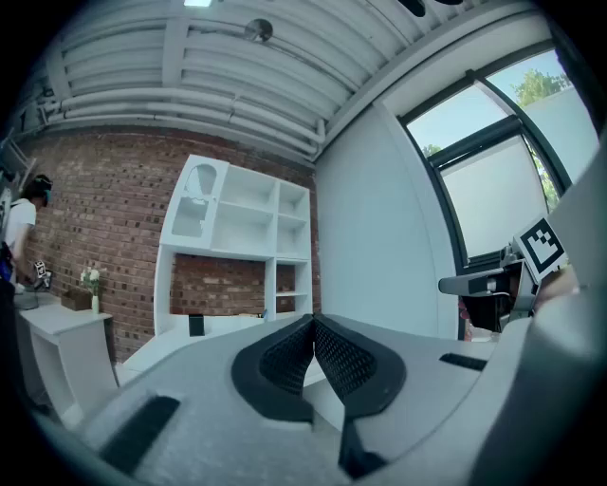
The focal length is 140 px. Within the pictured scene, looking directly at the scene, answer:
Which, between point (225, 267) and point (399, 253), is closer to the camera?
point (399, 253)

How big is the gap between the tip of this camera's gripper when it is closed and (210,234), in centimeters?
84.7

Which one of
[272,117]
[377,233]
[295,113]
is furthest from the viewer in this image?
[295,113]

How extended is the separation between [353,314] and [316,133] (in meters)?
1.95

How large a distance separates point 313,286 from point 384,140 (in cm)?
147.7

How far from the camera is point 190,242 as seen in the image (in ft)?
2.19

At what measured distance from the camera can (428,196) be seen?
681 mm

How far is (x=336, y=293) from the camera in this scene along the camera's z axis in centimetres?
123.7

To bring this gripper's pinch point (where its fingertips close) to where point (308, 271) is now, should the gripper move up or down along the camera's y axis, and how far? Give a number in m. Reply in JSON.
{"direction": "down", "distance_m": 0.167}

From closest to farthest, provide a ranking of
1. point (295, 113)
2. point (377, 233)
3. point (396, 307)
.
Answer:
1. point (396, 307)
2. point (377, 233)
3. point (295, 113)

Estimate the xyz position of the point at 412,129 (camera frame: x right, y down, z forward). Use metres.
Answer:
(1.128, -1.214, 1.087)

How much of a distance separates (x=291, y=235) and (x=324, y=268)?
0.46 metres

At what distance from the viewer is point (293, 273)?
50.73 inches

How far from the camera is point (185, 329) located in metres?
0.65

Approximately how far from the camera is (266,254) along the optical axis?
3.017 feet

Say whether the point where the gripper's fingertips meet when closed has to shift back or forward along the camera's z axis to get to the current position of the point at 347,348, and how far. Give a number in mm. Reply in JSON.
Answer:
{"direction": "back", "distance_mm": 42}

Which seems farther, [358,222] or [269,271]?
[358,222]

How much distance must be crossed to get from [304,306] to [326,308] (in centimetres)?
38.0

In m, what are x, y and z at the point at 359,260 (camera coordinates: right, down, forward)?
(0.414, 0.140, 1.075)

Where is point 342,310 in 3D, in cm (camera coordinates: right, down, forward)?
(30.8, 58.5, 114.0)

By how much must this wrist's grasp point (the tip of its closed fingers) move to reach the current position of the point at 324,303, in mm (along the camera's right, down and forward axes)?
(170, 545, 1233)

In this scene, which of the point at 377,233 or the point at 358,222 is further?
the point at 358,222

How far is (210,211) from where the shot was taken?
29.90 inches

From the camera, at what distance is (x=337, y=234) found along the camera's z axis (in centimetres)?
133.2

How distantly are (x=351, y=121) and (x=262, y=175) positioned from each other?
122.6 centimetres

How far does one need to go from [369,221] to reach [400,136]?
0.72 m

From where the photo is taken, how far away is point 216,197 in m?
0.80
